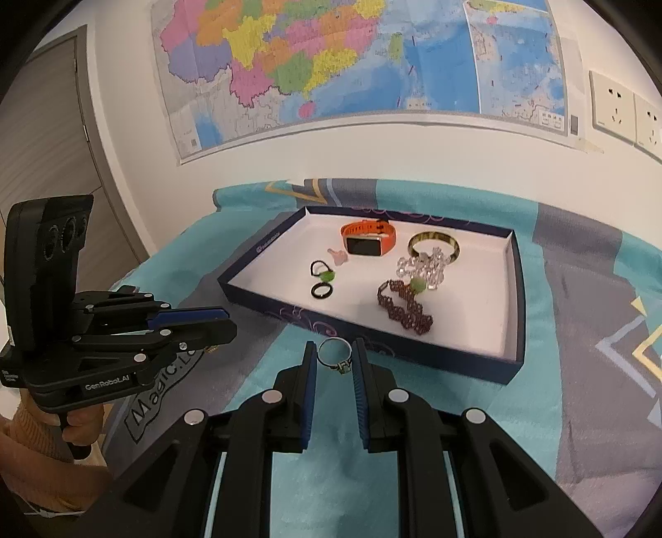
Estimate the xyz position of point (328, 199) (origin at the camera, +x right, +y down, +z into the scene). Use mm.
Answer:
(-8, -156, 437)

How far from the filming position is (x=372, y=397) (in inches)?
3.16

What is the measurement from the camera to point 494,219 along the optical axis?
302 mm

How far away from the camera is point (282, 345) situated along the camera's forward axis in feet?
0.722

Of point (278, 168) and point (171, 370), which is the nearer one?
point (171, 370)

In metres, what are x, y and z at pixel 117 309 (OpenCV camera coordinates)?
(-0.150, 0.016, 0.129)

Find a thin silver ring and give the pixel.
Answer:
[335,353]

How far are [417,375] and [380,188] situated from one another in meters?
0.298

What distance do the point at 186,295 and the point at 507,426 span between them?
377mm

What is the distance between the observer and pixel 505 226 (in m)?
0.297

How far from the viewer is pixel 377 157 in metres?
0.363

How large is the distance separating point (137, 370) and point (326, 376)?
13.6 centimetres

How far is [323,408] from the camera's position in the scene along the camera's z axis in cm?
16.8

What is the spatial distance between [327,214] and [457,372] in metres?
0.282

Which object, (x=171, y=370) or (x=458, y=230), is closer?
(x=171, y=370)

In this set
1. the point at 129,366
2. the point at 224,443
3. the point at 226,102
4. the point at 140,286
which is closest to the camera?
the point at 224,443

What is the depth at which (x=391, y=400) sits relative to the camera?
0.075m

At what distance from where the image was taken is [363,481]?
0.403 ft
